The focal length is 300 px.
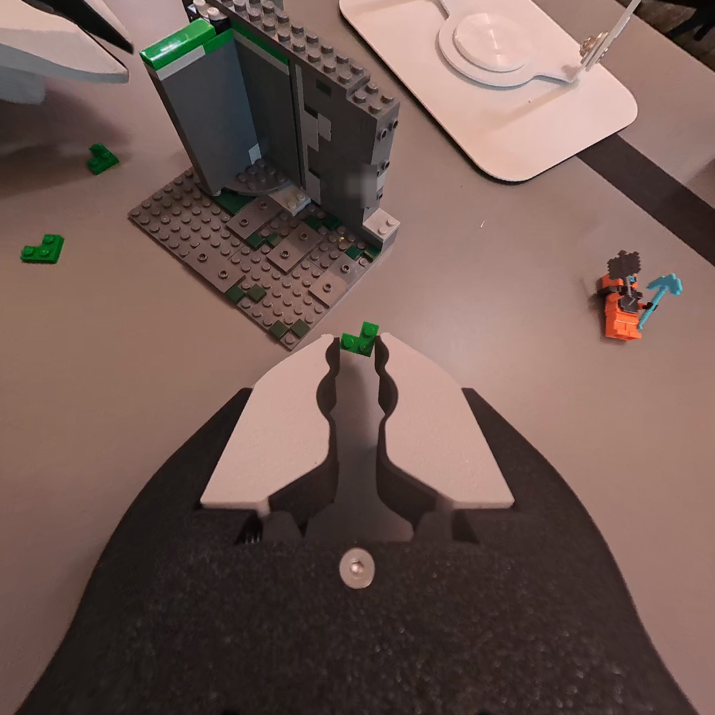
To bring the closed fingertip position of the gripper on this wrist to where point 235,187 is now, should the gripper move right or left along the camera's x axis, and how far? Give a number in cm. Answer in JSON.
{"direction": "left", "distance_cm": 7.3}

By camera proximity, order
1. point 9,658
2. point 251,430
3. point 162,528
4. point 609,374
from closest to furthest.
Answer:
1. point 162,528
2. point 251,430
3. point 9,658
4. point 609,374

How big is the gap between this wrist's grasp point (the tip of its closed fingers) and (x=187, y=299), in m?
0.101

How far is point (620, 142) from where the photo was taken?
23.6 cm

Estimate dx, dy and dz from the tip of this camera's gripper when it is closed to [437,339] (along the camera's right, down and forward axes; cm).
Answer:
(4.7, -0.2, 3.2)

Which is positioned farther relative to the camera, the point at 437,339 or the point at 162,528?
the point at 437,339

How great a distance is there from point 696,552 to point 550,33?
394 mm

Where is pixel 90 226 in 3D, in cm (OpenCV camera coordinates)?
(-15.6, -7.6, 17.5)

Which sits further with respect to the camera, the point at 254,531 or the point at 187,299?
the point at 187,299

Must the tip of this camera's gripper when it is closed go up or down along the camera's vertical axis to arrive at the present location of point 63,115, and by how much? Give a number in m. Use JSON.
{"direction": "up", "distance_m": 0.148}

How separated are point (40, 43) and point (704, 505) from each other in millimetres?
397

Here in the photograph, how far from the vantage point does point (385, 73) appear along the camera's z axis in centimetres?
23.4

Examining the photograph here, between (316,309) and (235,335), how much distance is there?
4.7 cm

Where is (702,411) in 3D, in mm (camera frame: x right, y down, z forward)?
(206, 32, 179)

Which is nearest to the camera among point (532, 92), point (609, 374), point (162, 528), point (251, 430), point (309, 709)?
point (309, 709)

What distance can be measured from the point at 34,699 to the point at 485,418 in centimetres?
9.5

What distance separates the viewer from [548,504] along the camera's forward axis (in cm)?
6.3

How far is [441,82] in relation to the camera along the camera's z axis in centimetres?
23.0

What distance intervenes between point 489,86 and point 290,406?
295 mm

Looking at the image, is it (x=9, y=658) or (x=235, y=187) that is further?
(x=235, y=187)

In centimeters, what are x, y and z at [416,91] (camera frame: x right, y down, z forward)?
(4.4, -19.9, 22.5)

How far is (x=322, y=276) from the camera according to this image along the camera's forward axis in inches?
6.82

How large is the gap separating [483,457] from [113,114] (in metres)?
0.295

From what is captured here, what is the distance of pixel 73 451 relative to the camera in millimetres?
142

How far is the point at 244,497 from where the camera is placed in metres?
0.064

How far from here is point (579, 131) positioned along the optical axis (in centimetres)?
23.0

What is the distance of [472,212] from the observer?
204mm
